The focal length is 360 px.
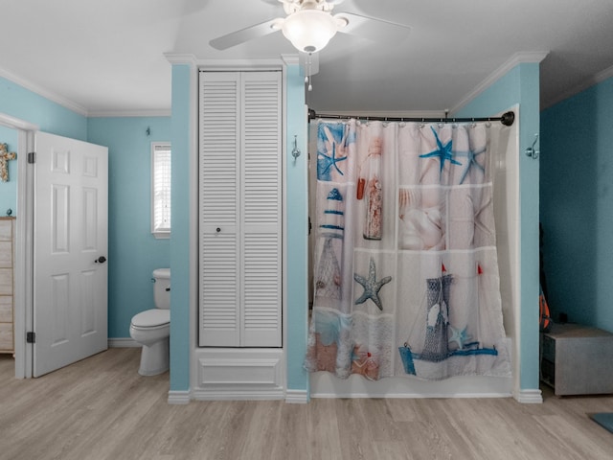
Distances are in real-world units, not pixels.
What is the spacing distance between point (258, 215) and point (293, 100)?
0.84 metres

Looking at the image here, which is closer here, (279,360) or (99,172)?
(279,360)

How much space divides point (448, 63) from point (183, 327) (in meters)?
2.69

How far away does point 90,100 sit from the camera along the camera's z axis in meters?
3.43

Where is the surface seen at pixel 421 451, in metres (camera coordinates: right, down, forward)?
(0.63, 1.21, 1.98)

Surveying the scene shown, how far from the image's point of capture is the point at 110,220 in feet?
12.2

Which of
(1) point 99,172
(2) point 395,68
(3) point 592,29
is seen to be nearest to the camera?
(3) point 592,29

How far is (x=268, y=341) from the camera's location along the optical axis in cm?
257

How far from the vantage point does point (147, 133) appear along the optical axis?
371 centimetres

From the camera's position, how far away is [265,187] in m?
2.56

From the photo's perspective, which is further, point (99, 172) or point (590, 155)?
point (99, 172)

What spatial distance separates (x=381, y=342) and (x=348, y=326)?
27 cm

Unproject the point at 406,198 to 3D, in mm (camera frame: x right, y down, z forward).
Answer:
(692, -215, 2512)

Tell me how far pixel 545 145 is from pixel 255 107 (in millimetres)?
2833

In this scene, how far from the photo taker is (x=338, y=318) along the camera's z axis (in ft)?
8.24

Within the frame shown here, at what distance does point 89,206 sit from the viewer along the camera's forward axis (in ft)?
11.3

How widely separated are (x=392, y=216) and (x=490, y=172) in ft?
2.53

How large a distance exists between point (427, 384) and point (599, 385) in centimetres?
121

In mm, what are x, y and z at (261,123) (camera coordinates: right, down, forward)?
(-313, -751, 2555)

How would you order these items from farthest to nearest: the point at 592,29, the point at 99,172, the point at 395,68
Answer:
the point at 99,172, the point at 395,68, the point at 592,29

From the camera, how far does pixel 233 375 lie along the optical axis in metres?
2.55

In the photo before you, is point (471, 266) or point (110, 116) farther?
point (110, 116)

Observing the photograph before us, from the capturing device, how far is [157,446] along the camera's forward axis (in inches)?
79.8
